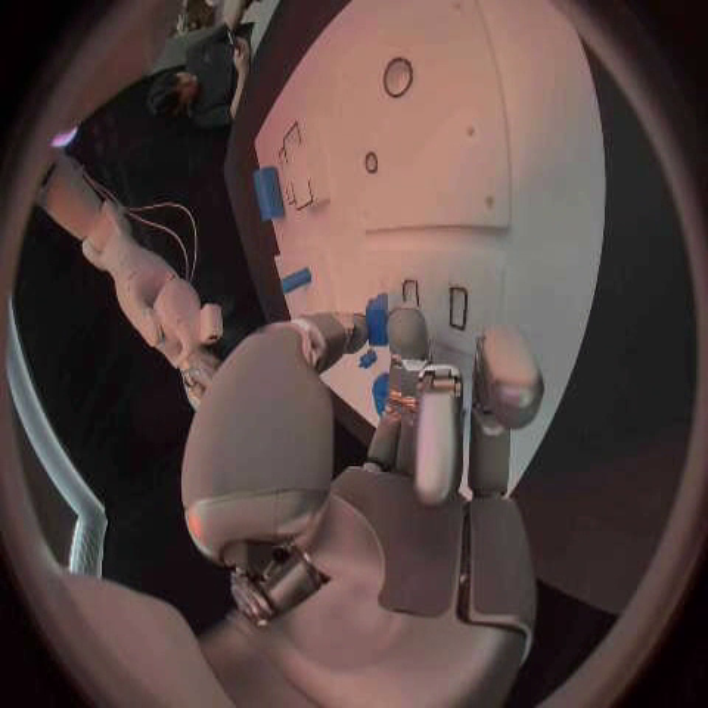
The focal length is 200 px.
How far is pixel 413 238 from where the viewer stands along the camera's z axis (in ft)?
0.42

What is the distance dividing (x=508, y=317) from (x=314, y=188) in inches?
7.00

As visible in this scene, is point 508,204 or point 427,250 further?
point 427,250

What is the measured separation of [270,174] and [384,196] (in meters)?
0.19

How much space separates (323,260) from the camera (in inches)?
8.73

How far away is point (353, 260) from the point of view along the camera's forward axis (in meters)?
0.18

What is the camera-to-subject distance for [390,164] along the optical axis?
0.11m

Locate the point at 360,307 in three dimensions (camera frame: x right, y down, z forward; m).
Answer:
(0.002, -0.039, 0.206)

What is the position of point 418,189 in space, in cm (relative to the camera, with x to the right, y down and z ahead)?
(3.6, -8.1, 10.4)

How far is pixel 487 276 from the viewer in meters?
0.10

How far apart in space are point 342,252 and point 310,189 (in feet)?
0.20

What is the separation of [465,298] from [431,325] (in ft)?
0.11

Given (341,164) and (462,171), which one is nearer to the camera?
(462,171)

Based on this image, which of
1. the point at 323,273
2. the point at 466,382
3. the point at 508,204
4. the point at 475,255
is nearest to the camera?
the point at 508,204

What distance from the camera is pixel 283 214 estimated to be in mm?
249

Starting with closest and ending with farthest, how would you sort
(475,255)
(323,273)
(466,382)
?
(475,255)
(466,382)
(323,273)

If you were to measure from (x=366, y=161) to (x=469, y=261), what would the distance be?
9.2 centimetres

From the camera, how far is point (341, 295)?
226 mm

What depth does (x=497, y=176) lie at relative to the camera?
7.0cm

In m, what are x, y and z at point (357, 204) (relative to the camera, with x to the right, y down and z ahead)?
(-0.001, -0.100, 0.150)

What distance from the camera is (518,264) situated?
0.277 ft

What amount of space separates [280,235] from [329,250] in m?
0.14

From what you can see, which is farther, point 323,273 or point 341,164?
point 323,273
